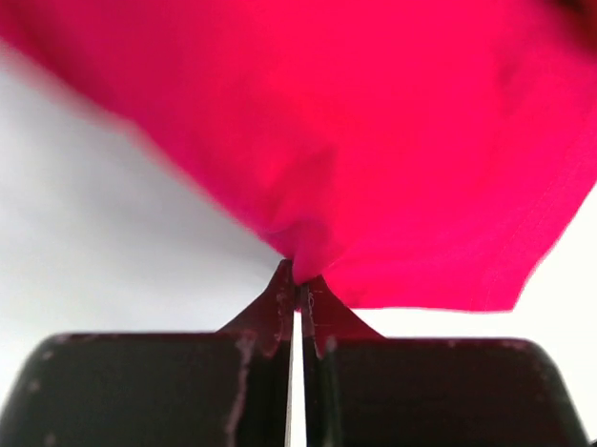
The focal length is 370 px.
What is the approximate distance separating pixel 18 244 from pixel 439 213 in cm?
16.5

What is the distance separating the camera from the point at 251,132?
5.07 inches

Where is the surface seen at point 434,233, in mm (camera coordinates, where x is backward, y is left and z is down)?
(-147, -54, 4)

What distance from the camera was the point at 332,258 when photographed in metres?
0.15

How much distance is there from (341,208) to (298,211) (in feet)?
0.05

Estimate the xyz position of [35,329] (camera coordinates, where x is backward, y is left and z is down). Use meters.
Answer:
(-0.163, 0.116, 0.047)

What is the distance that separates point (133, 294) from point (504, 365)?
15.5 centimetres

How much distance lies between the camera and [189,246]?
0.15 metres

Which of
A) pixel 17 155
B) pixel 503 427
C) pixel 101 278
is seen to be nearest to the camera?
pixel 503 427

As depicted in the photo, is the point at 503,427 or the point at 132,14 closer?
the point at 503,427

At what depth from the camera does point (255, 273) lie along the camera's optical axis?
0.16 meters

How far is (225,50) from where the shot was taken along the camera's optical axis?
11.7 cm

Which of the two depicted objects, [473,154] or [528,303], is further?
[528,303]

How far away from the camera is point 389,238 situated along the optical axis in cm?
14.6

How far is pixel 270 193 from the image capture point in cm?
13.7

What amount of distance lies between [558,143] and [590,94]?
18mm

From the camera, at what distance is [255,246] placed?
152 mm

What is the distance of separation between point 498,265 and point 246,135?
0.12 meters

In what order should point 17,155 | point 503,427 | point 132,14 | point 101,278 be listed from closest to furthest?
point 503,427, point 132,14, point 17,155, point 101,278

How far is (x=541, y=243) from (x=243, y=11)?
0.486ft

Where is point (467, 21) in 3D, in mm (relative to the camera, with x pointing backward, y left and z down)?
(-117, -54, -64)

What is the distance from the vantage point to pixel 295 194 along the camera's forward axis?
0.450 ft

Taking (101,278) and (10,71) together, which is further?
(101,278)
